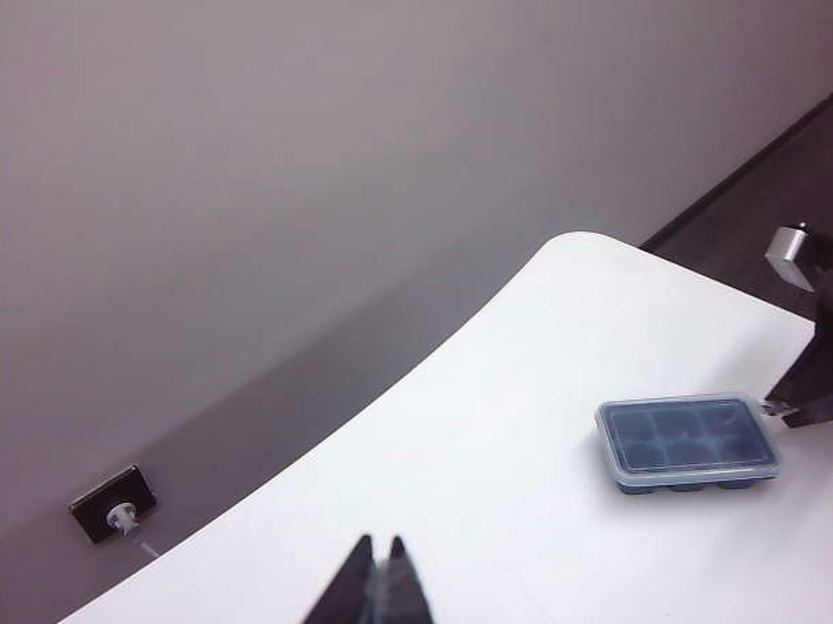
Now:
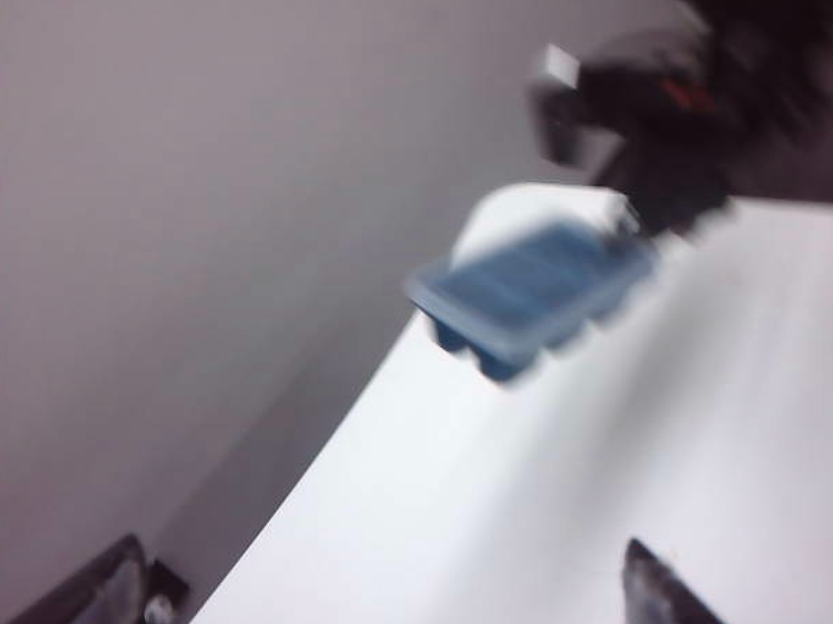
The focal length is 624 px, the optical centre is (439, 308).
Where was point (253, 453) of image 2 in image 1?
[253, 402]
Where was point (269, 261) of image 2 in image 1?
[328, 227]
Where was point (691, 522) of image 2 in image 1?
[674, 612]
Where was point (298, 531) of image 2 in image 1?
[298, 497]
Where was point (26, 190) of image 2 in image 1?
[135, 95]
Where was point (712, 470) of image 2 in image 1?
[707, 569]
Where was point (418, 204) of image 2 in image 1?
[479, 216]
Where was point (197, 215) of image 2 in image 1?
[279, 165]
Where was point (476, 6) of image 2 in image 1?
[594, 46]
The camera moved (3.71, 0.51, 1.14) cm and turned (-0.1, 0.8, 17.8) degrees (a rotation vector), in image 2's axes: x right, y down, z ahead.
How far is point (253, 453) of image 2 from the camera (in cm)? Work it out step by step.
Same point in image 1: (253, 402)
Lens distortion: small
With the camera's turn undone = (253, 402) rotated by (0.1, -0.8, -17.8) degrees = (281, 455)
Shift in x = 281 − 253 = 28 px
Pixels from centre = 281 − 439 = -158 px
Depth = (focal length × move right − pixels from centre × move ahead) ÷ shift = (624 × 3.71 − (-158) × 1.14) ÷ 28 = (2315.04 − (-180.12)) ÷ 28 = 2495.16 ÷ 28 = 89.1 cm
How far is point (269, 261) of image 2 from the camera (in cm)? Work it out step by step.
Same point in image 1: (328, 227)
Lens distortion: small
With the camera's turn undone = (328, 227) rotated by (0.1, -0.8, -17.8) degrees = (299, 265)
Shift in x = 299 − 269 = 30 px
Pixels from centre = 299 − 439 = -140 px
Depth = (focal length × move right − pixels from centre × move ahead) ÷ shift = (624 × 3.71 − (-140) × 1.14) ÷ 30 = (2315.04 − (-159.6)) ÷ 30 = 2474.64 ÷ 30 = 82.5 cm
